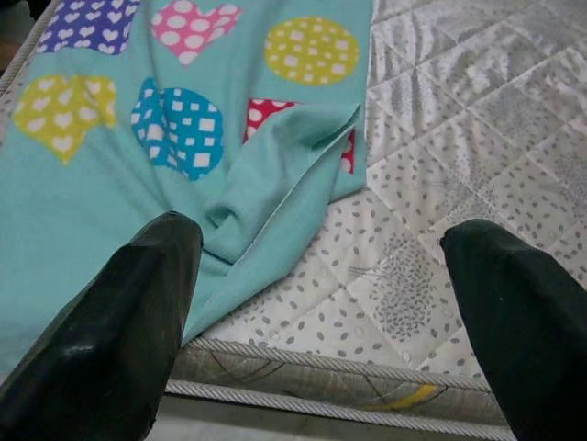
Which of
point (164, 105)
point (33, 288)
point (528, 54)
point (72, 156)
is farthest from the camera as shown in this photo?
point (528, 54)

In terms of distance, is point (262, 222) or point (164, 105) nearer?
point (262, 222)

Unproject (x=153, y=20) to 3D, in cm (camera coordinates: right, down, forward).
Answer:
(-20.1, -27.5, 52.3)

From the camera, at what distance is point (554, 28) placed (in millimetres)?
612

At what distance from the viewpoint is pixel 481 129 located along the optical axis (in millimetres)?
498

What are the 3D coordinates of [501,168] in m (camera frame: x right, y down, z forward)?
(0.260, -0.059, 0.470)

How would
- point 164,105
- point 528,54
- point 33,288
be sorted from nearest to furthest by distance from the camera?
point 33,288 < point 164,105 < point 528,54

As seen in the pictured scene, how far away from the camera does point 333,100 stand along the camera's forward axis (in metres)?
0.490

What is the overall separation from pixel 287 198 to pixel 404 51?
0.337 meters

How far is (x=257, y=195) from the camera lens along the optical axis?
35.6 cm

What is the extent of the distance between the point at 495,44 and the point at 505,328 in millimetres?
644

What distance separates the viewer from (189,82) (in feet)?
1.560

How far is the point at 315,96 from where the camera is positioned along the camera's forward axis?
0.491m

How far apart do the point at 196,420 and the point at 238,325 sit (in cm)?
46.2

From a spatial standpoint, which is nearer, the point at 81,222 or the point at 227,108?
the point at 81,222

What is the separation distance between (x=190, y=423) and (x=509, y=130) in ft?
2.382

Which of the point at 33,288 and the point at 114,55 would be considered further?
the point at 114,55

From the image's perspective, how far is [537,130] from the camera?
0.506m

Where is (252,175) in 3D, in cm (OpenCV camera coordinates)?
(-4.2, -3.9, 36.3)

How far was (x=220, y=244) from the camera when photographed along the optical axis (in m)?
0.354

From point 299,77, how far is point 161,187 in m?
0.242

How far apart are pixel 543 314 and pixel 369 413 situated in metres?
0.370

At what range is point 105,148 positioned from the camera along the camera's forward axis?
0.412 meters
